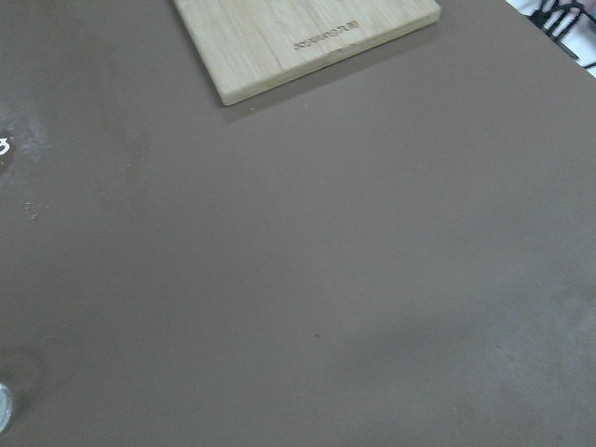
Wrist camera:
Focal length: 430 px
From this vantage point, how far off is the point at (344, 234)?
35.4 centimeters
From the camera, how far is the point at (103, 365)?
32.3 centimeters
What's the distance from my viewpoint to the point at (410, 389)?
30.0 centimeters
